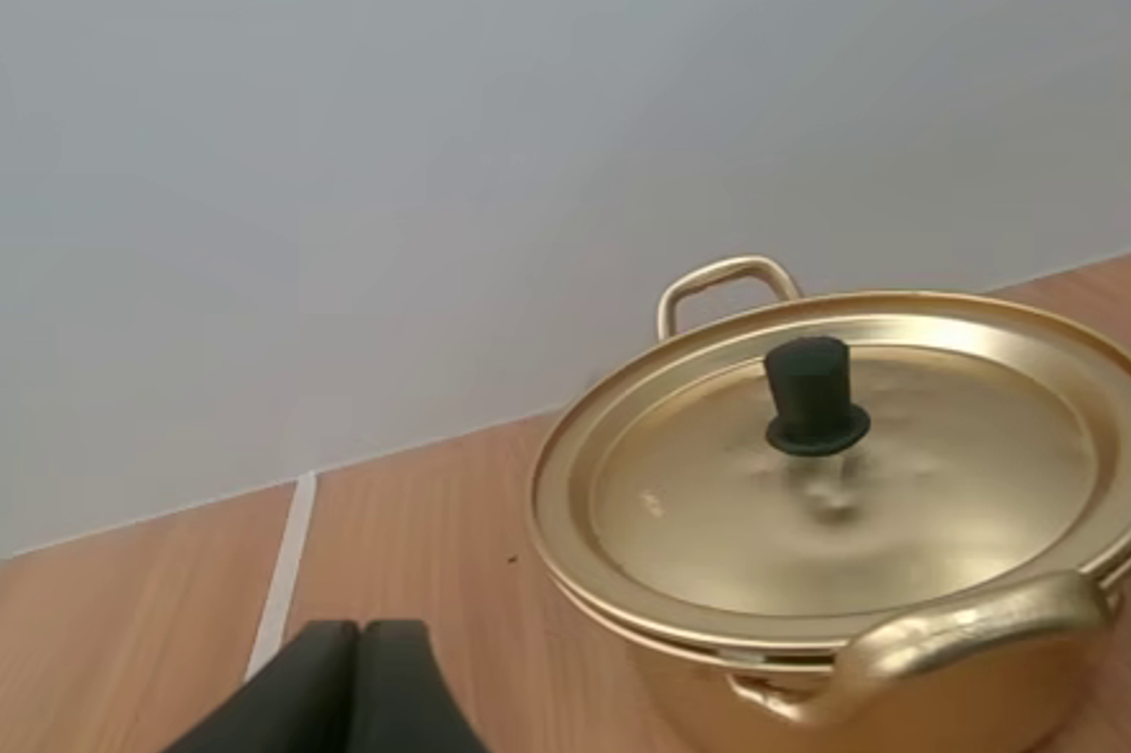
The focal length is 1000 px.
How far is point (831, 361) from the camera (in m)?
0.261
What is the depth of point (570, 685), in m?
0.332
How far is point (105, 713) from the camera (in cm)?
39.8
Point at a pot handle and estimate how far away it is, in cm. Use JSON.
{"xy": [1060, 608], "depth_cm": 17.8}
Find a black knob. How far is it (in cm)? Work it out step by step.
Pixel: (810, 386)
Endpoints: (814, 337), (819, 455)
Size in pixels = sqrt((819 - 814)^2 + (455 - 337)^2) = 118 px
Physical size: about 3.2 cm
Distance = focal length * physical size / size in pixels = 1000 * 3.2 / 118 = 27.1 cm
